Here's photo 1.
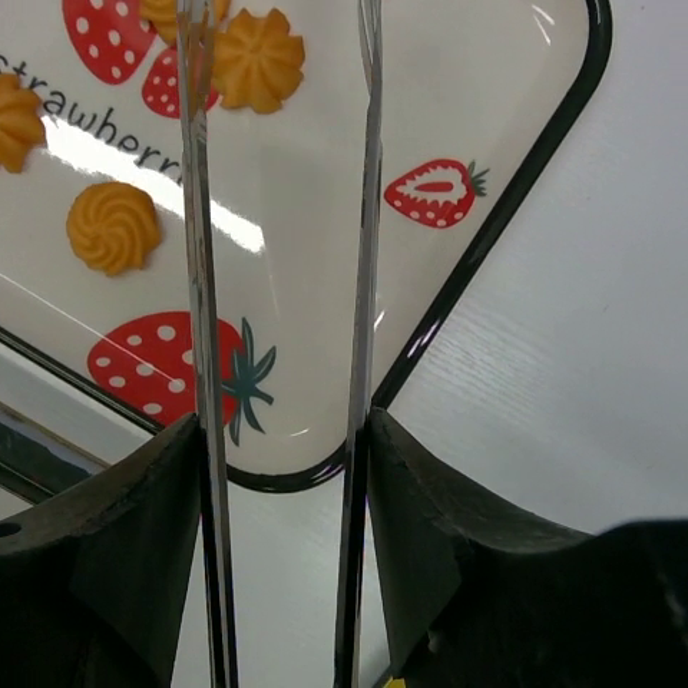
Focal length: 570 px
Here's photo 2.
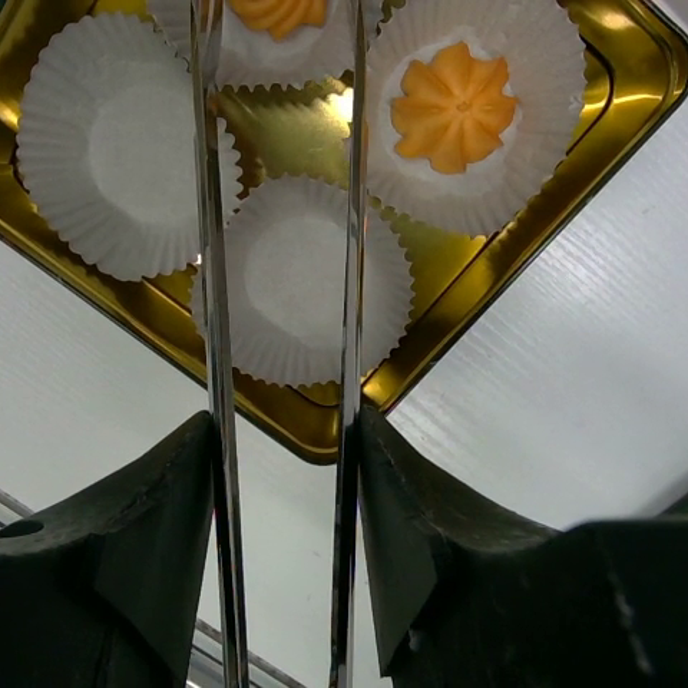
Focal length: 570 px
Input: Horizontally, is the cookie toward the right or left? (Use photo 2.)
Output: right
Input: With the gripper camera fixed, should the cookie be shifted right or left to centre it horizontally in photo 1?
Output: right
